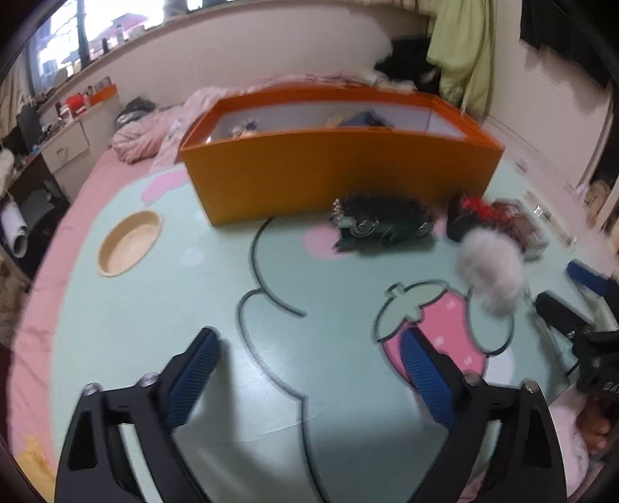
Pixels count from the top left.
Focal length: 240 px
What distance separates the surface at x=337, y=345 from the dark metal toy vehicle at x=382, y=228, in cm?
7.2 cm
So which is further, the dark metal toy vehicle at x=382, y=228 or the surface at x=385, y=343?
the dark metal toy vehicle at x=382, y=228
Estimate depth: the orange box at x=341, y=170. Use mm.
142 mm
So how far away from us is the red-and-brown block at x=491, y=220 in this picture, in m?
0.131 m
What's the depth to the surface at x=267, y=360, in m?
0.113 m
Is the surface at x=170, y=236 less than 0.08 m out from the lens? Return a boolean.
false
